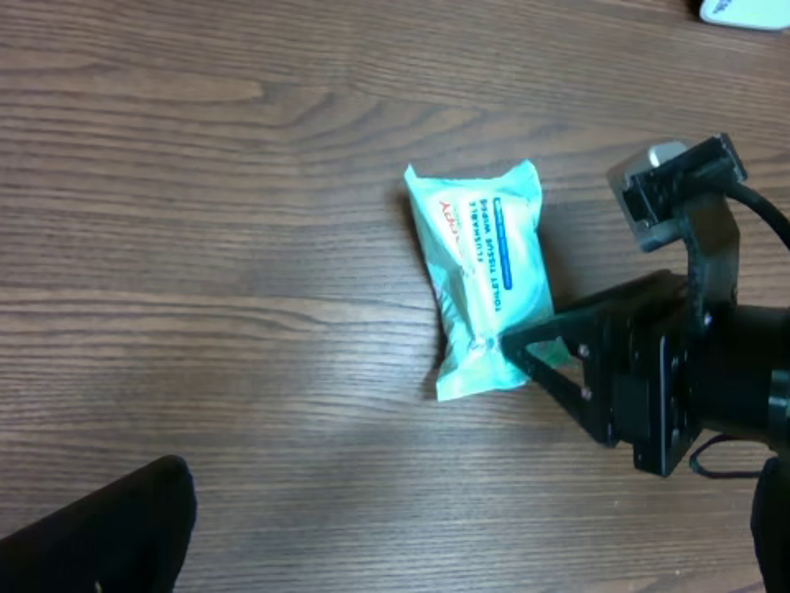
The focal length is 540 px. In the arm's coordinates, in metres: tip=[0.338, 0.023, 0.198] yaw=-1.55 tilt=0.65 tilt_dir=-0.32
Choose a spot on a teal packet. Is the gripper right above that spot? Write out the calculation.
Teal packet: pixel (474, 213)
Where the gripper would land: (371, 413)
Gap right in the image ≈ 0.047 m
Gap up in the image ≈ 0.105 m
Image right, in the arm's axes = (cos(yaw), sin(yaw)) = (cos(-1.55), sin(-1.55)) = (0.021, -1.000)
Image up, in the arm's axes = (-sin(yaw), cos(yaw)) = (1.000, 0.021)
Move = gap right * image right + gap up * image up = 0.047 * (0.021, -1.000) + 0.105 * (1.000, 0.021) = (0.106, -0.045) m
New position = tip + move = (0.338, 0.023) + (0.106, -0.045) = (0.444, -0.022) m
Length of the move = sqrt(0.106^2 + (-0.045)^2) = 0.115 m
Lined up (within 0.02 m)? 0.115 >= 0.02, so no
